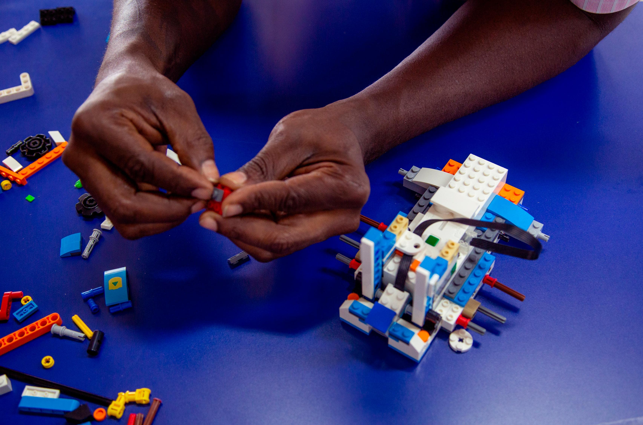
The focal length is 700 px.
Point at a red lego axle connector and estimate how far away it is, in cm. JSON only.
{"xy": [503, 288], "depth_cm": 53.2}
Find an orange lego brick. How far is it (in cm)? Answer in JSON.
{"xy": [42, 161], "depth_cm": 65.2}
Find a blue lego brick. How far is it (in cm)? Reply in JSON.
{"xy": [47, 405], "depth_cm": 49.5}
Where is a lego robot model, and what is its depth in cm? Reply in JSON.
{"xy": [437, 256], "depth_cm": 51.2}
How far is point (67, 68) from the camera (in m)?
0.75
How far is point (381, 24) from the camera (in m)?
0.74
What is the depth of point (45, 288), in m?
0.56
